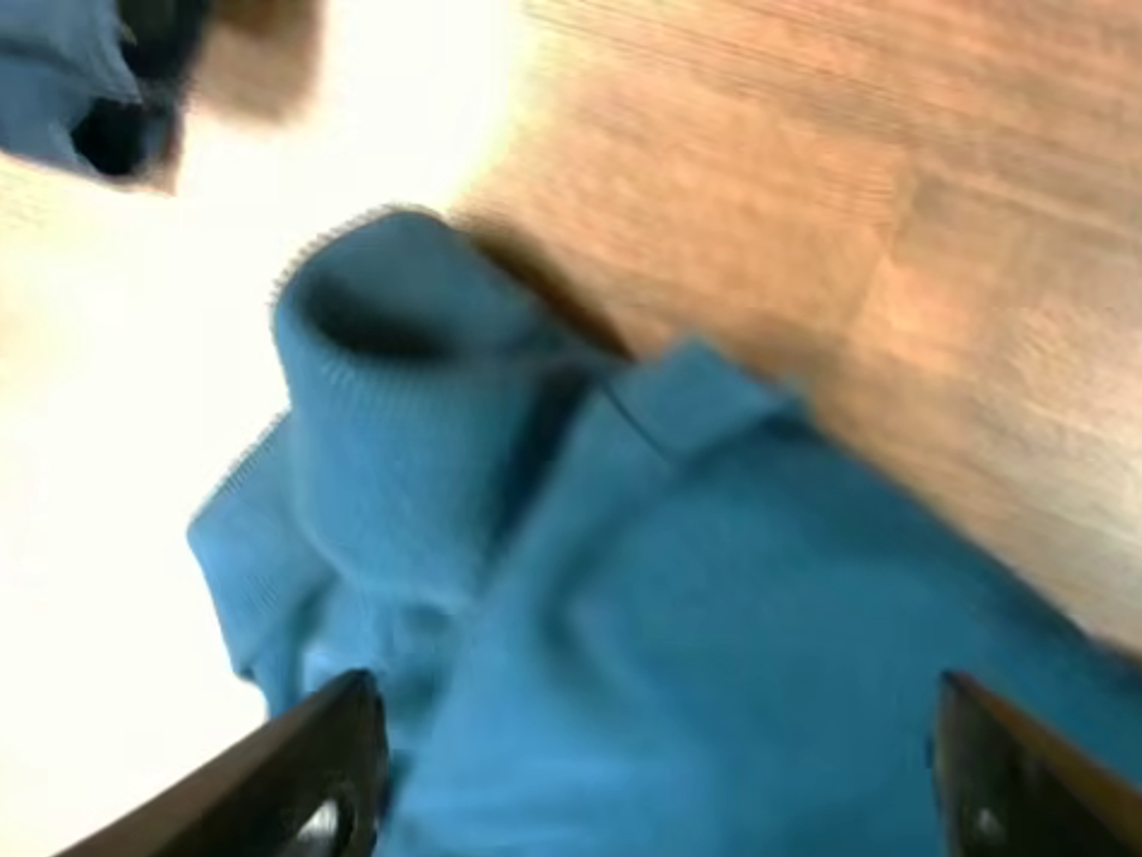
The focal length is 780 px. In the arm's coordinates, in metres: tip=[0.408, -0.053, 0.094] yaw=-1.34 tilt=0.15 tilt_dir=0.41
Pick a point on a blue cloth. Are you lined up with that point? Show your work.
Blue cloth: pixel (658, 613)
Spot straight below the gripper: (670, 486)
Gap right in the image ~ -0.002 m
Gap up in the image ~ -0.028 m
Image right, in the arm's axes = (cos(yaw), sin(yaw)) = (cos(-1.34), sin(-1.34)) = (0.229, -0.973)
Image up, in the arm's axes = (-sin(yaw), cos(yaw)) = (0.973, 0.229)
Move = gap right * image right + gap up * image up = -0.002 * (0.229, -0.973) + (-0.028) * (0.973, 0.229) = (-0.028, -0.004) m
Target = tip + move = (0.408, -0.053) + (-0.028, -0.004) = (0.380, -0.057) m
Distance to move = sqrt((-0.028)**2 + (-0.004)**2) = 0.028 m
Lined up (within 0.02 m)? 0.028 >= 0.02, so no
